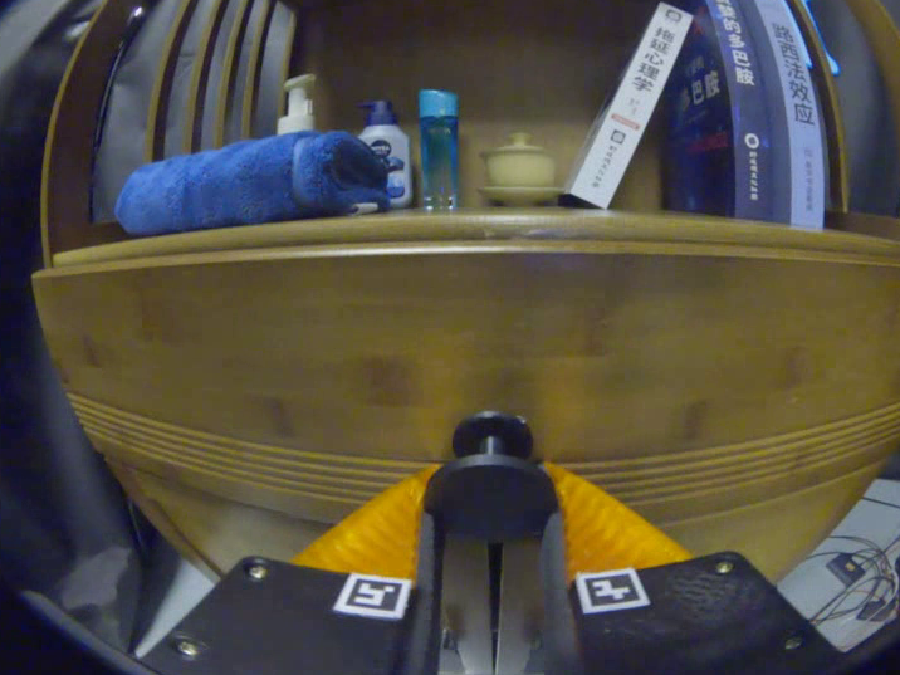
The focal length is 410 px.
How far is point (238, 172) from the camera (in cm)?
17.9
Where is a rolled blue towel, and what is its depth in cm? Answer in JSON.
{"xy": [245, 182], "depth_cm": 18.1}
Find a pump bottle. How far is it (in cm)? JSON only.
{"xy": [297, 104], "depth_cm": 35.6}
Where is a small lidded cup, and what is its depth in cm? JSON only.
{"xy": [519, 169], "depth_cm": 35.6}
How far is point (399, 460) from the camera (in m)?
0.138
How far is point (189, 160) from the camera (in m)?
0.185
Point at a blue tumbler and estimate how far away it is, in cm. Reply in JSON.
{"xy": [438, 147], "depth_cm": 37.2}
